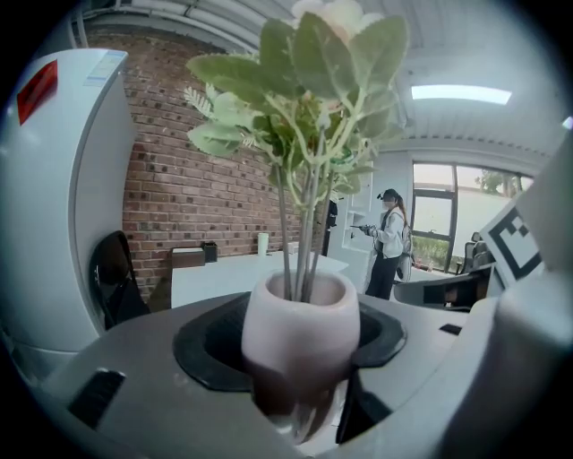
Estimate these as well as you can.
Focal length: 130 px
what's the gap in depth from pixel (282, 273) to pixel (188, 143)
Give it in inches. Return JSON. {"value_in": 23.0}
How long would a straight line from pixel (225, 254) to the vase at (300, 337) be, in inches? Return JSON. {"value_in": 41.9}
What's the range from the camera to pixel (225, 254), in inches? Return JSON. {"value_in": 38.8}
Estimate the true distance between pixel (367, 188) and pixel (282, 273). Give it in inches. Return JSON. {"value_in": 70.8}
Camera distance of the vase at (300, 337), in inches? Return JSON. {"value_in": 2.2}
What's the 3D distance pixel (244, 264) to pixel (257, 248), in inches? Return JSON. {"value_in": 12.1}
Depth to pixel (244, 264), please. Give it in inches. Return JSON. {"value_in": 35.1}
